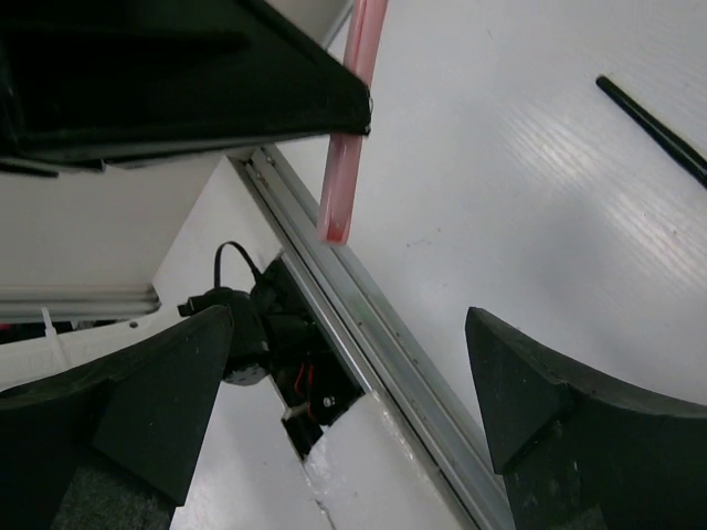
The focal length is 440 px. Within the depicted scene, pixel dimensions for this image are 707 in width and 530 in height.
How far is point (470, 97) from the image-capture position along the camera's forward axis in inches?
15.73

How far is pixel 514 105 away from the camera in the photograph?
373 millimetres

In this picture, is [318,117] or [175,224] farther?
[175,224]

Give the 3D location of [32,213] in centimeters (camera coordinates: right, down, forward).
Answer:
(-40.9, -6.0, 53.0)

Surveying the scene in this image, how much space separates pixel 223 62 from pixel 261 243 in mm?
472

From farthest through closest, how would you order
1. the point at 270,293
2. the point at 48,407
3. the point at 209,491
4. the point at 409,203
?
the point at 209,491, the point at 270,293, the point at 409,203, the point at 48,407

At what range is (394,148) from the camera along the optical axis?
45.0 cm

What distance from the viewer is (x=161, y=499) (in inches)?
3.93

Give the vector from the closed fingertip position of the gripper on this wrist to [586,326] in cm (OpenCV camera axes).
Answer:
(17.5, 3.0, 17.8)

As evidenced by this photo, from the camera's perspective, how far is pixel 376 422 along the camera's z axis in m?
0.43

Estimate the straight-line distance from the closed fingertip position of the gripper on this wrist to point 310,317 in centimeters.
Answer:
35.2

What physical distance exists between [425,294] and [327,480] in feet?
0.78

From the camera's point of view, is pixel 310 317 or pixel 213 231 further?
pixel 213 231

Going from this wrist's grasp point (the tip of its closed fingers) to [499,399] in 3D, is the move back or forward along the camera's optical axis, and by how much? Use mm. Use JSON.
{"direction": "back", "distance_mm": 37}

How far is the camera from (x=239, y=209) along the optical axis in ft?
1.96

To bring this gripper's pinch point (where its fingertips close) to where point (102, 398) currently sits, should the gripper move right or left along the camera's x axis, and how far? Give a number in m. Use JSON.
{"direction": "left", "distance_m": 0.041}

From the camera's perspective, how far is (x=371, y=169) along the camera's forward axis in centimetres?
46.8

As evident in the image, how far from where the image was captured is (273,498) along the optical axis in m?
0.53

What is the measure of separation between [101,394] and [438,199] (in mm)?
367

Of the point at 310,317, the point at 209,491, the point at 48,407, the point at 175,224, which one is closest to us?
the point at 48,407

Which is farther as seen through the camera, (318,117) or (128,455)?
(318,117)

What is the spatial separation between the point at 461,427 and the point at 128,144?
0.37 m

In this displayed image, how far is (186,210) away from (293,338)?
1.057ft

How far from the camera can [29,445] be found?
0.200ft

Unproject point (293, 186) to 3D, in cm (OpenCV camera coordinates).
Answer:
(-8.9, -9.7, 55.2)

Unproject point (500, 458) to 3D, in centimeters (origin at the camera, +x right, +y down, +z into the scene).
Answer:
(3.6, 5.1, 11.1)

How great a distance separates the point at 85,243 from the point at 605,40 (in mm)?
657
